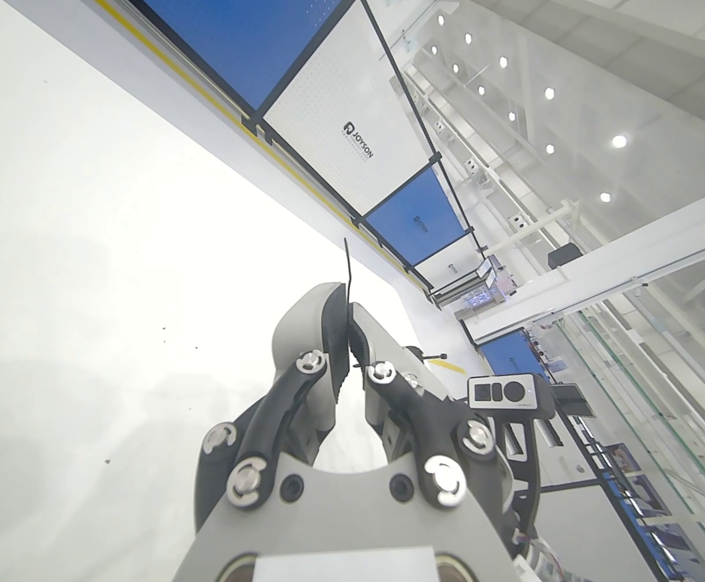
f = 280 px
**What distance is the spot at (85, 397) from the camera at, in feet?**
About 0.5 ft.

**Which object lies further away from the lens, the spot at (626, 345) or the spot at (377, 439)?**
The spot at (626, 345).

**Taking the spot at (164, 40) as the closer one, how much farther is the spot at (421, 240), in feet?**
About 5.8 ft.

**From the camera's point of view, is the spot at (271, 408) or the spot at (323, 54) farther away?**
The spot at (323, 54).

